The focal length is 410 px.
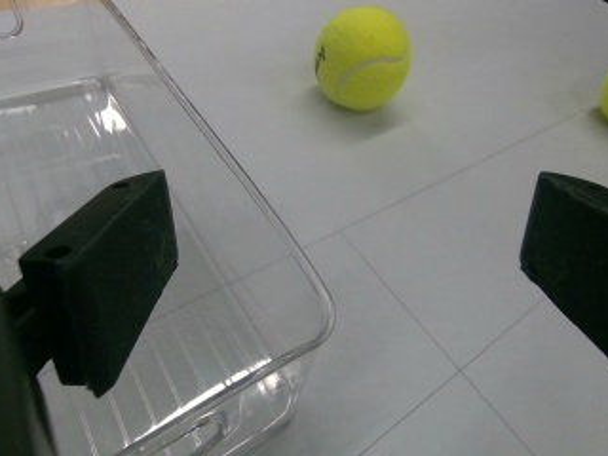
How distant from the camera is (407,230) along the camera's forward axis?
0.231m

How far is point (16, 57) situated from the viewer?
0.254 m

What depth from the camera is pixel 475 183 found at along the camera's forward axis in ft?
0.869

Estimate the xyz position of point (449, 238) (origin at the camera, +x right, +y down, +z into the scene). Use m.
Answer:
(0.083, 0.006, 0.232)

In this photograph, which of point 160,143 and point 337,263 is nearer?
point 337,263

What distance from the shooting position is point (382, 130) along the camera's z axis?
286 mm

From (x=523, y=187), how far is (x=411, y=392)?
0.554 feet

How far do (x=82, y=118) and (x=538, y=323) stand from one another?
284mm

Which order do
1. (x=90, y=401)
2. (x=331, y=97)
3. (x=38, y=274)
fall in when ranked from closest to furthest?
(x=38, y=274), (x=90, y=401), (x=331, y=97)

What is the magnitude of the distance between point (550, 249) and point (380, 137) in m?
0.206

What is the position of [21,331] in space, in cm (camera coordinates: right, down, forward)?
(-4.2, 1.5, 6.3)

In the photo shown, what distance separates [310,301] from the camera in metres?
0.121

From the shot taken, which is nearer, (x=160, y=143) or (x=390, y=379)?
(x=390, y=379)

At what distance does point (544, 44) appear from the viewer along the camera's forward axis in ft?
1.362

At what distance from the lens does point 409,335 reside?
0.191m

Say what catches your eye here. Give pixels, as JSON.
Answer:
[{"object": "bin", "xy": [234, 238]}]

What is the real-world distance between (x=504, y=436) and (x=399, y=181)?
14.8cm

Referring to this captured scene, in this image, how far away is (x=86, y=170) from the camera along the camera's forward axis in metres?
0.227
